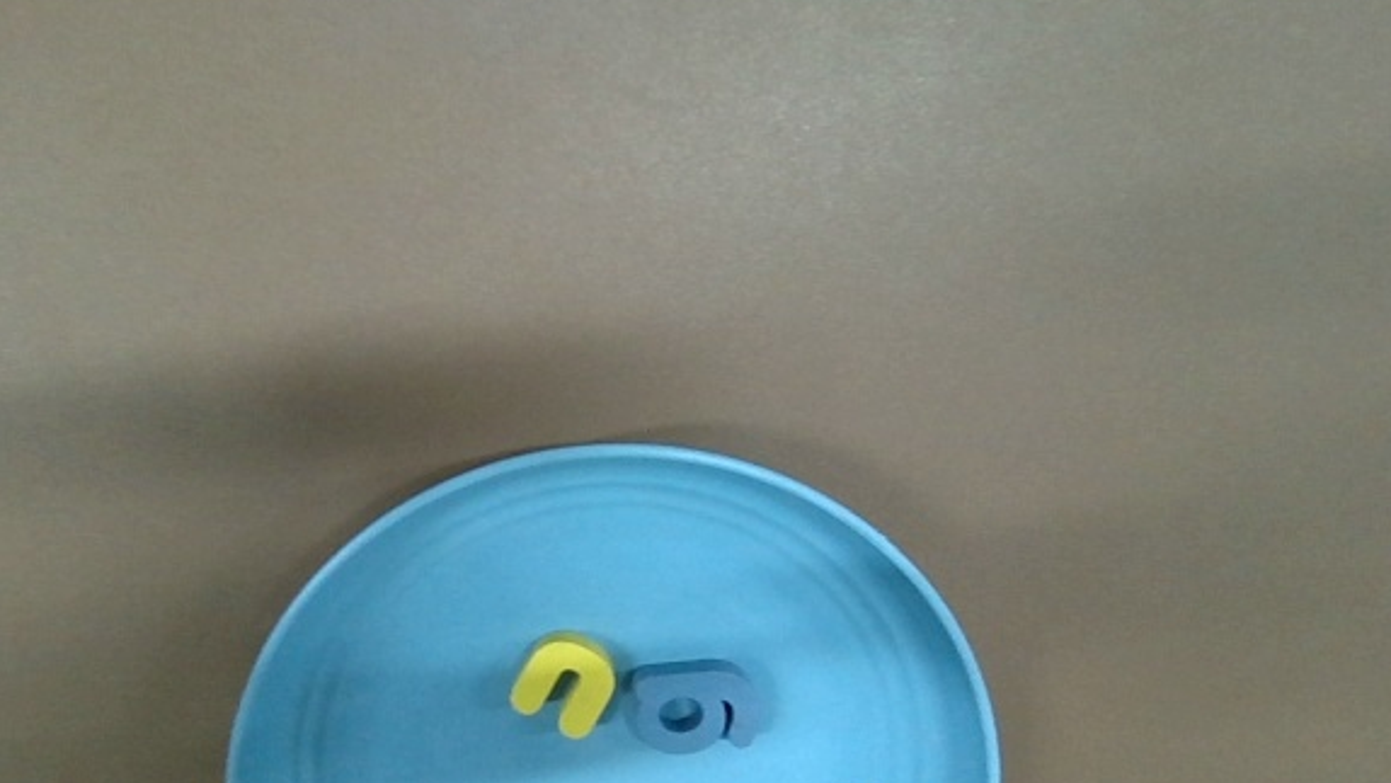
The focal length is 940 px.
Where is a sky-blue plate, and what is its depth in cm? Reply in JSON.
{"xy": [861, 590], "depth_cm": 24.2}
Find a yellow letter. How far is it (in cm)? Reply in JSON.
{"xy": [597, 679], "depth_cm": 24.4}
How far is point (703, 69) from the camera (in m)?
0.221
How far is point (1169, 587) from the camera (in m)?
0.253
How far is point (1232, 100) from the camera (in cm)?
22.5
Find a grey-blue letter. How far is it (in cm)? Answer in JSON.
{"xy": [694, 706], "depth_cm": 25.1}
